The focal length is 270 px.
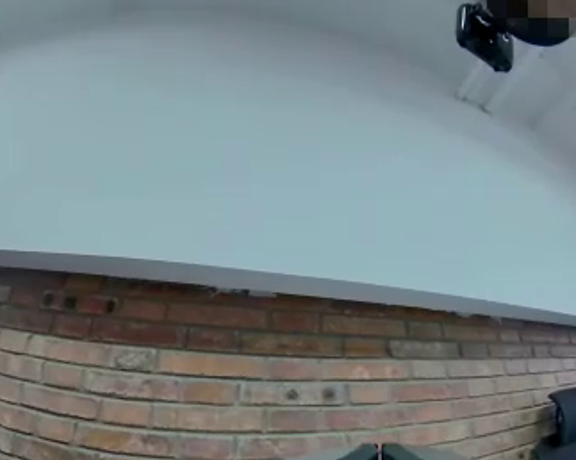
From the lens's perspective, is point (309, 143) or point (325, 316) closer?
point (325, 316)

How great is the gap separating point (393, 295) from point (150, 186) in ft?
2.090

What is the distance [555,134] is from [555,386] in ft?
7.378

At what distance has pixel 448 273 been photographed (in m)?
0.614

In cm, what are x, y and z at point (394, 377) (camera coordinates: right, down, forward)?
(25.5, 36.3, 56.2)

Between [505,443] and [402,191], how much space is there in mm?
841

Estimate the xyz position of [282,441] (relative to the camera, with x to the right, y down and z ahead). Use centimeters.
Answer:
(-3.9, 43.3, 46.4)

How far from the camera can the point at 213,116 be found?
865 millimetres

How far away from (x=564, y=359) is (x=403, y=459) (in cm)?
123.8

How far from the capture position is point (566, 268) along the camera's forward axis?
72.6cm

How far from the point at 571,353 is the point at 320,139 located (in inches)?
51.80

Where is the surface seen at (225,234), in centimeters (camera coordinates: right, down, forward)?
(-13.3, 0.7, 60.7)

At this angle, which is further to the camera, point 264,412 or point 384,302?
point 384,302

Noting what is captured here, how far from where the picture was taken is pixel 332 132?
89.7cm

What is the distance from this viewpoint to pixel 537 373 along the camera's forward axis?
0.573 m

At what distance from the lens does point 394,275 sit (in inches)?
23.19

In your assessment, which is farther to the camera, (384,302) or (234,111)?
(234,111)

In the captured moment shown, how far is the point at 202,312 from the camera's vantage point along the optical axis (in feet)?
2.094

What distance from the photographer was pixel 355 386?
1.791ft

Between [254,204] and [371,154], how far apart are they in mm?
434

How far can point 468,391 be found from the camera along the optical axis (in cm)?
53.8
